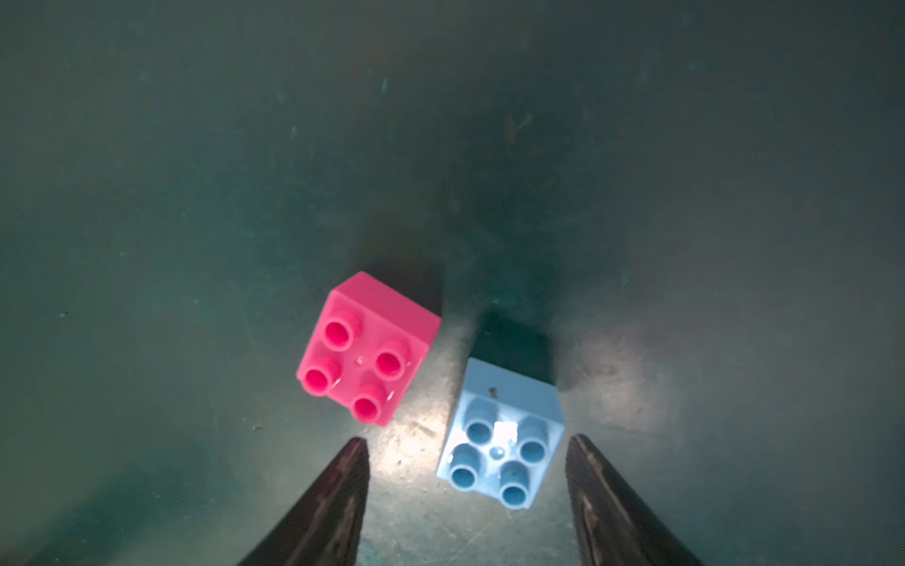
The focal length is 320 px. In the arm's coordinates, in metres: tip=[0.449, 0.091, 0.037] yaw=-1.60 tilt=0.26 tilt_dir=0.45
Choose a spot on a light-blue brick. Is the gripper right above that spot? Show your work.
Light-blue brick: pixel (507, 429)
Spot straight below the gripper: (458, 452)
Gap right in the picture ≈ 0.015 m
Gap up in the picture ≈ 0.007 m
Picture right, in the arm's axes = (cos(yaw), sin(yaw)) = (cos(-1.60), sin(-1.60)) = (-0.029, -1.000)
Picture up, in the arm's axes = (-sin(yaw), cos(yaw)) = (1.000, -0.029)
Move = gap right × picture right + gap up × picture up = 0.015 × (-0.029, -1.000) + 0.007 × (1.000, -0.029) = (0.007, -0.015) m
New position = tip + move = (0.449, 0.091) + (0.007, -0.015) = (0.456, 0.076) m
Distance to move = √(0.007² + (-0.015)²) = 0.017 m
Lined up (within 0.02 m)? 0.017 < 0.02, so yes
